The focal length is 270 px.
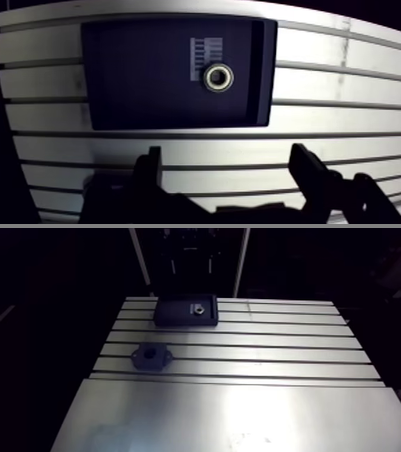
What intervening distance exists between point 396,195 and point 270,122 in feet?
1.314

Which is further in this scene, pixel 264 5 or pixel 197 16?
pixel 264 5

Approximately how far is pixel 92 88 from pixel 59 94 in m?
0.064

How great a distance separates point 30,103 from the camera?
0.304 m

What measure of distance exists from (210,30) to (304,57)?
0.411 feet

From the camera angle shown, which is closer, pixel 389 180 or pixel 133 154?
pixel 133 154

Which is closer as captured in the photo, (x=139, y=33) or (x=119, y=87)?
(x=139, y=33)

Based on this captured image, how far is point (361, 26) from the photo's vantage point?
0.306 metres

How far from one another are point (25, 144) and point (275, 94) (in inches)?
14.01

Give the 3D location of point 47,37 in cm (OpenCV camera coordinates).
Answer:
(-18.3, -9.3, 27.5)

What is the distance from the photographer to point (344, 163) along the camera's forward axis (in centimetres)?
39.7

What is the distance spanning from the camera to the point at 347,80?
0.335m

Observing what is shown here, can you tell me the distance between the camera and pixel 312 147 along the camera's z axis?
1.218ft

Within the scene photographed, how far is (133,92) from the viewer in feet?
1.013

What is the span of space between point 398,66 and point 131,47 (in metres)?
0.395

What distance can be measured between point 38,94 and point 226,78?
9.35 inches

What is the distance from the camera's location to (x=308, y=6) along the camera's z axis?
0.961ft

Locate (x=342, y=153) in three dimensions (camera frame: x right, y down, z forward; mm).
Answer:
(231, 64, 383)

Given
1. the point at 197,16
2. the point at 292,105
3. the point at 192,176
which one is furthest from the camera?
the point at 192,176

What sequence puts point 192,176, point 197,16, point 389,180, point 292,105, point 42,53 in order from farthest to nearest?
point 389,180 → point 192,176 → point 292,105 → point 42,53 → point 197,16

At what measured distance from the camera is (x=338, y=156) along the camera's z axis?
385mm

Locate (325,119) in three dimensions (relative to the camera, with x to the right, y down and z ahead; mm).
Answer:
(181, 10, 355)

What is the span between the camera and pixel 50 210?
0.380 meters
